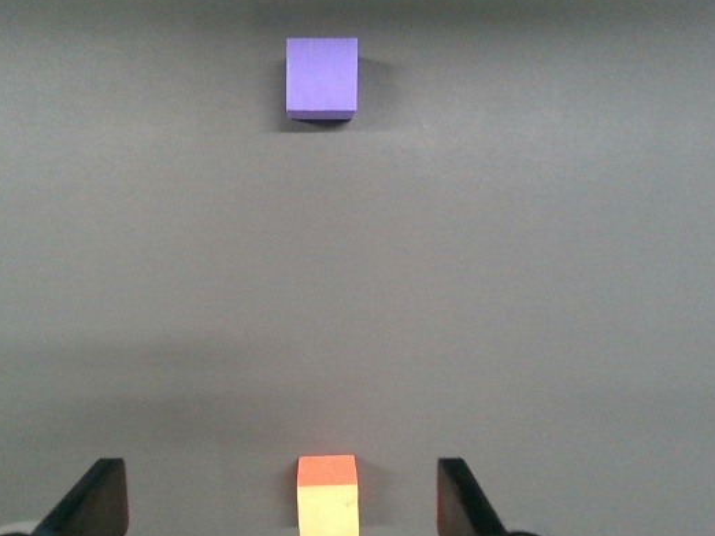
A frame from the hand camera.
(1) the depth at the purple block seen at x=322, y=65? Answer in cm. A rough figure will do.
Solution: Roughly 46cm from the viewpoint.
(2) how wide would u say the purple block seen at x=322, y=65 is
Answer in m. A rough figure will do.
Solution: Around 0.06m across.
